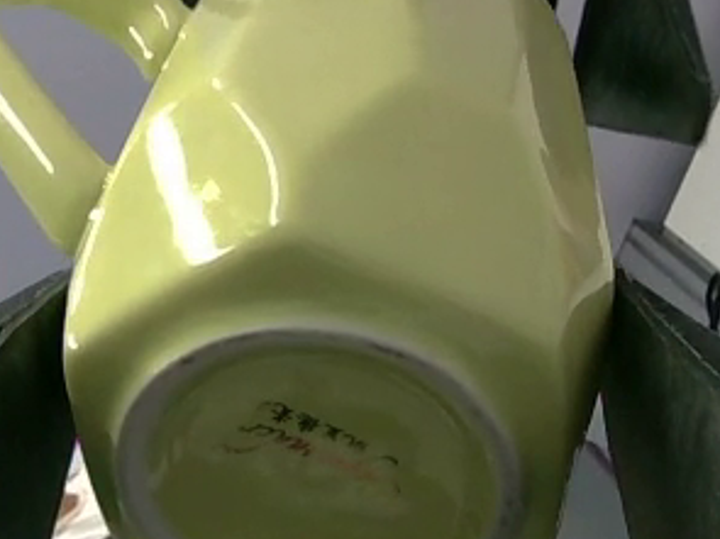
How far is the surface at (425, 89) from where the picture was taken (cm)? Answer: Approx. 12.3 cm
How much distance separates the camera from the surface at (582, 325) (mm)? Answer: Approx. 122 mm
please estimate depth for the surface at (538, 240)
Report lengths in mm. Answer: Approx. 119 mm
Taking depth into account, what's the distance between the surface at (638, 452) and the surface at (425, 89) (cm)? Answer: Approx. 5.5 cm
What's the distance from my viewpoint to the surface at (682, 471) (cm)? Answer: Approx. 11.0 cm
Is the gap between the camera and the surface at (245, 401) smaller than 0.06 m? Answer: No
